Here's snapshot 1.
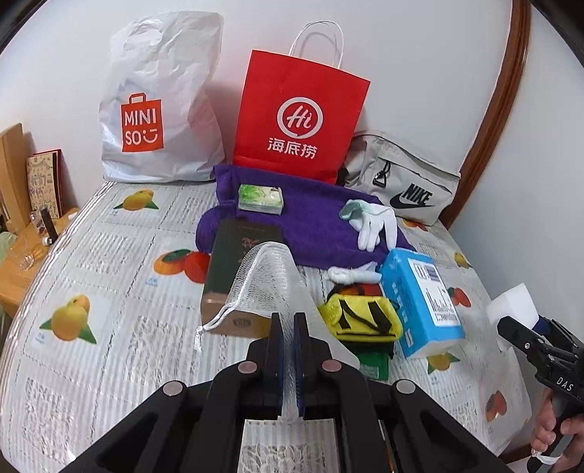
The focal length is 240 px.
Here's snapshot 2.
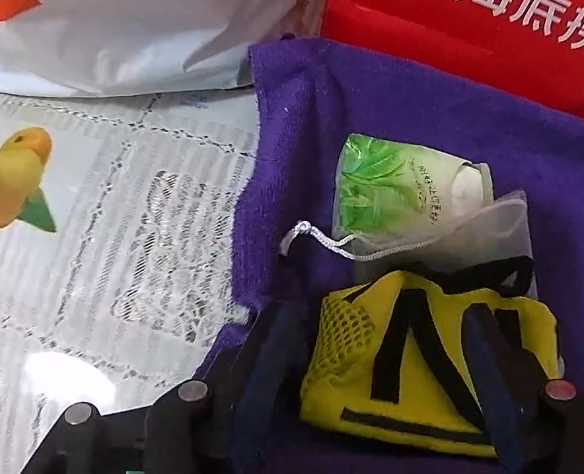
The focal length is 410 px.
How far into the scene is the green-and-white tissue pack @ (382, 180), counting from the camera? The depth of the green-and-white tissue pack @ (382, 180) is 17.7 centimetres.
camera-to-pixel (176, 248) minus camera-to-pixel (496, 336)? Taking pixel (496, 336) as the reference, pixel (176, 248) is farther away by 9.2 centimetres.
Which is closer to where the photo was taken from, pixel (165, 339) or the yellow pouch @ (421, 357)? Of the yellow pouch @ (421, 357) and pixel (165, 339), the one nearer the lens is the yellow pouch @ (421, 357).
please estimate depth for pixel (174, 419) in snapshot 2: The distance from the camera to pixel (174, 419) in snapshot 2 comes out to 7.5 centimetres.
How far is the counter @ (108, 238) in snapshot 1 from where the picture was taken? The camera is separated from the counter @ (108, 238) in snapshot 1 by 27.7 centimetres.
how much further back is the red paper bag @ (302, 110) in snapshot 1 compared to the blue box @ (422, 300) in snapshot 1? Along the depth axis, the red paper bag @ (302, 110) in snapshot 1 lies beyond the blue box @ (422, 300) in snapshot 1 by 13.8 centimetres.
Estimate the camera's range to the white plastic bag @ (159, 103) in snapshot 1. The camera depth at the white plastic bag @ (159, 103) in snapshot 1 is 28.6 centimetres.
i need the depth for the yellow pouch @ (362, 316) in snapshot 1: From the lens, the yellow pouch @ (362, 316) in snapshot 1 is about 27.2 centimetres away.
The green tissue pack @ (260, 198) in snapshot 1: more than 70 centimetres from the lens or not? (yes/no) No
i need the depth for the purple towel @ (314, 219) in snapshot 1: Relative to the camera, the purple towel @ (314, 219) in snapshot 1 sits at a depth of 43.9 centimetres.
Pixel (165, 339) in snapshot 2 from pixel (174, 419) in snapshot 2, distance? Taking depth into account, pixel (165, 339) in snapshot 2 and pixel (174, 419) in snapshot 2 are 9.7 centimetres apart.
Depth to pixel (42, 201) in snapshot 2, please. The camera is separated from pixel (42, 201) in snapshot 2 by 18.5 centimetres.
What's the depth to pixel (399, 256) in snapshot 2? Seen from the camera, pixel (399, 256) in snapshot 2 lies at a depth of 16.1 centimetres.
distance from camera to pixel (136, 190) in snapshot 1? Pixel (136, 190) in snapshot 1 lies at roughly 37.3 centimetres from the camera.
